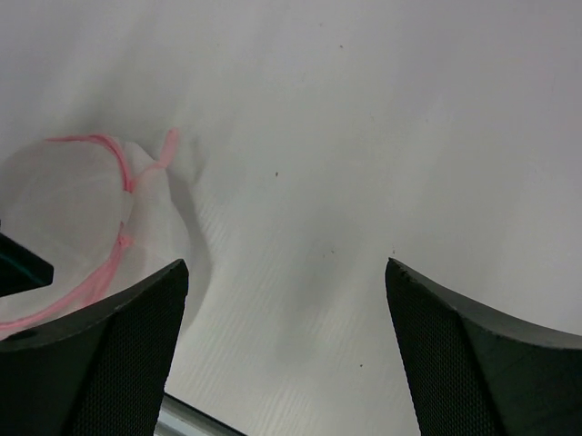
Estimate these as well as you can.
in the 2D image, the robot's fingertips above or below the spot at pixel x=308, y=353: Above.
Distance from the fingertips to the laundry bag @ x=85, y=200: 0.237 m.
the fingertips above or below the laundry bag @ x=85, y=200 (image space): Below.
